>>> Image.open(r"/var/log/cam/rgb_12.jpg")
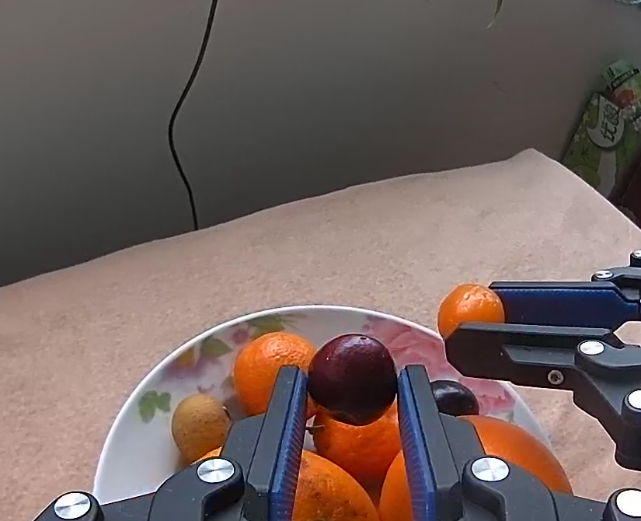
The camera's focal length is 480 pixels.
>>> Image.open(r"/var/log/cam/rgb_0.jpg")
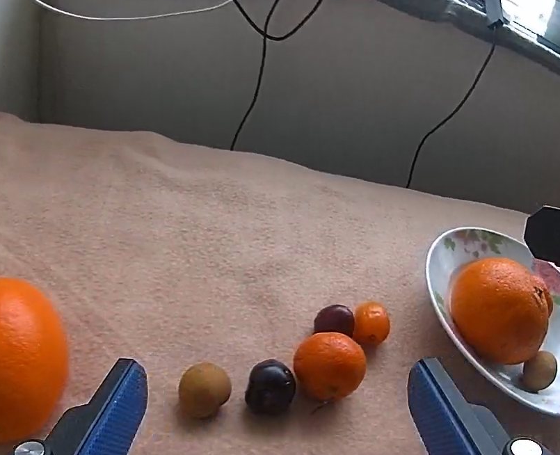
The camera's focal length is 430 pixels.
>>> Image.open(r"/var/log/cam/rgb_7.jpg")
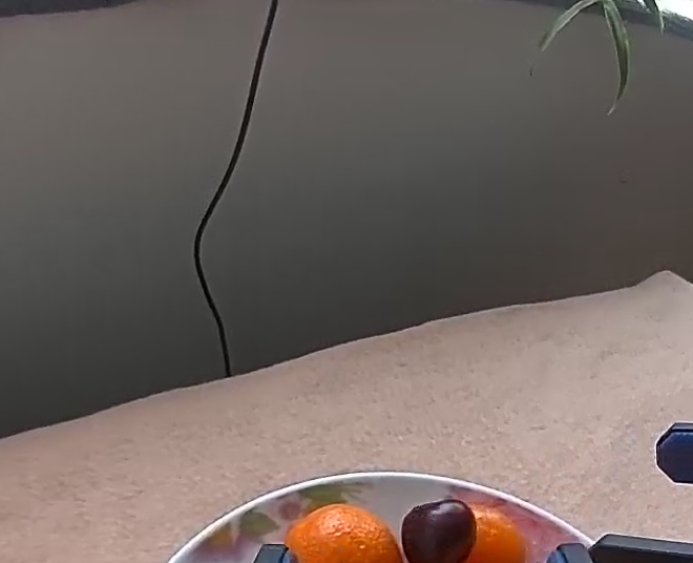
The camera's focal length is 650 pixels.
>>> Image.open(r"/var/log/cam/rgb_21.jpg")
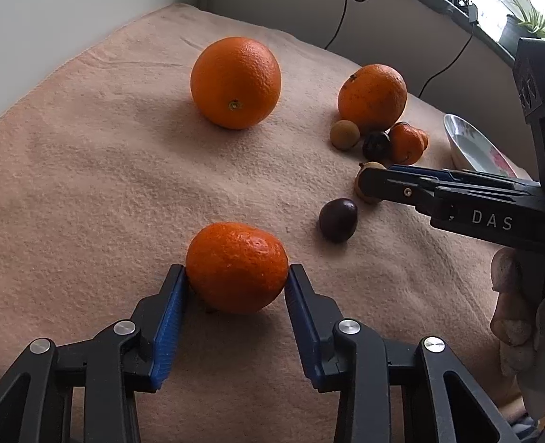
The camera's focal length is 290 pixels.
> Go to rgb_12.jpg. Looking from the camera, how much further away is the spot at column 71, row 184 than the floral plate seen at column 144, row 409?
Around 0.180 m
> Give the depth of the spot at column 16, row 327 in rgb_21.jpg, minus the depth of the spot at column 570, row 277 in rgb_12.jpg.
-0.223 m
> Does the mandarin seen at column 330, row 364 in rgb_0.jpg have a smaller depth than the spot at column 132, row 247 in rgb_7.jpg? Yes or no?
Yes
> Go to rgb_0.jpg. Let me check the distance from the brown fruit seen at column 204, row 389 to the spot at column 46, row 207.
Around 0.175 m
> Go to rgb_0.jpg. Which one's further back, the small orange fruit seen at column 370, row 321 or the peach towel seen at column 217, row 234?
The peach towel
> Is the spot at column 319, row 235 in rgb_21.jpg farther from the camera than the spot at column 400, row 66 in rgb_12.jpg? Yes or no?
No
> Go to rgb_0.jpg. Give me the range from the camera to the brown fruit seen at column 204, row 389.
Around 0.183 m
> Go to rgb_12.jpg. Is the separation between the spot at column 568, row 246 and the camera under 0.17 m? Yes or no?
No
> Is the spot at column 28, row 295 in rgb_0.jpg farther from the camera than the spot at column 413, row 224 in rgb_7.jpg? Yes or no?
No
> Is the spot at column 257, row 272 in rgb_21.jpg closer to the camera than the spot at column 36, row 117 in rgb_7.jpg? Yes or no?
Yes
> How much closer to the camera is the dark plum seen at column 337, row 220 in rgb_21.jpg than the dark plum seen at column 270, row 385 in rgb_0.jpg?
0.036 m
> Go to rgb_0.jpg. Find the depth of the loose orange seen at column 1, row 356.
Around 0.130 m
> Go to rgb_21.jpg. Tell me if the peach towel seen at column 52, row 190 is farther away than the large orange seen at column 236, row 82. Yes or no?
No
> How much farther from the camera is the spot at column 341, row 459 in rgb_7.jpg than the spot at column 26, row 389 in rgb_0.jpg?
0.129 m
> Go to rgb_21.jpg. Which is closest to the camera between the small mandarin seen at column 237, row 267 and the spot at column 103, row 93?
The small mandarin seen at column 237, row 267
